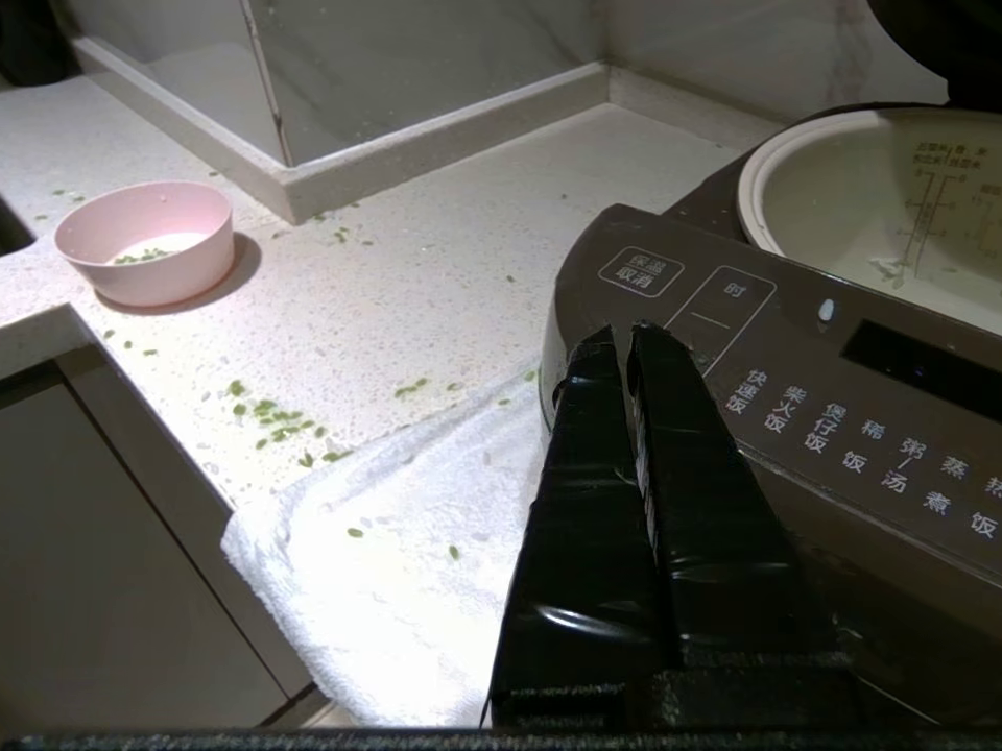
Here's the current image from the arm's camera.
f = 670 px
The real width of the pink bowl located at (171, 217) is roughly 13 cm.
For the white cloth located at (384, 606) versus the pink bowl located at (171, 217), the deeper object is the pink bowl.
